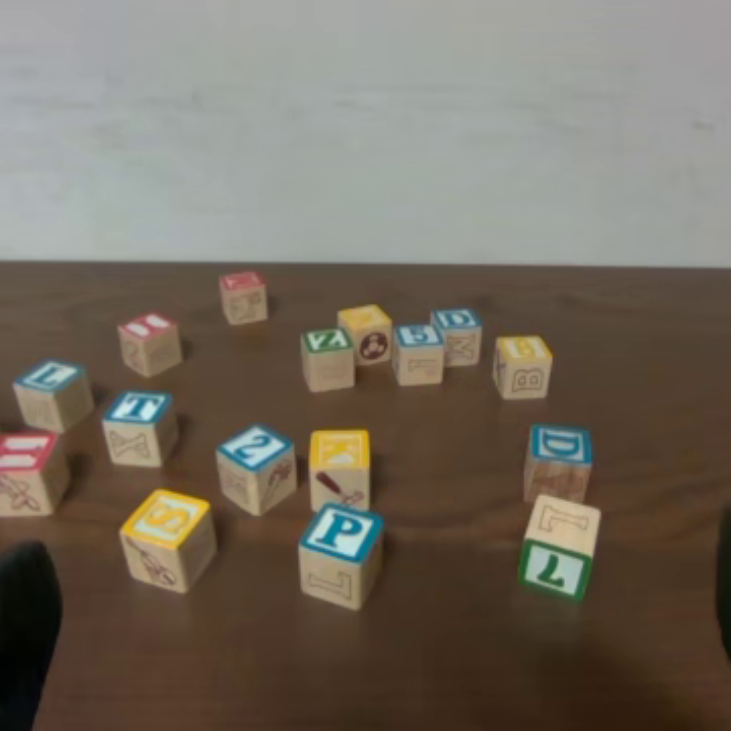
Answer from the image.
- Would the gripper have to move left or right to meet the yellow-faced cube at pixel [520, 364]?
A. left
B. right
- B
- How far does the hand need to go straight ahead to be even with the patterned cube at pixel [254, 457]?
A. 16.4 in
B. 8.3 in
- B
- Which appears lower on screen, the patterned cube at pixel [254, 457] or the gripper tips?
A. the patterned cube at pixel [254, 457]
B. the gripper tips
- B
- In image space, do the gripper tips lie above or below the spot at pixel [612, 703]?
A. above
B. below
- A
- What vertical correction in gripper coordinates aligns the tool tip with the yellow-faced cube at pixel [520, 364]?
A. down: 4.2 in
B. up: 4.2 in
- A
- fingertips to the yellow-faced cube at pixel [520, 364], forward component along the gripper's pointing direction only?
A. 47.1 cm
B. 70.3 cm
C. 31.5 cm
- C
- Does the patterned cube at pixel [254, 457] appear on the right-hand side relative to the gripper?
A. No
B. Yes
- A
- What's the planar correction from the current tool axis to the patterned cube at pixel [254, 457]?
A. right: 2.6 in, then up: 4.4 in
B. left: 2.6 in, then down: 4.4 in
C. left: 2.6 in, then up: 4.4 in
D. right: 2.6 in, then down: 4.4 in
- B
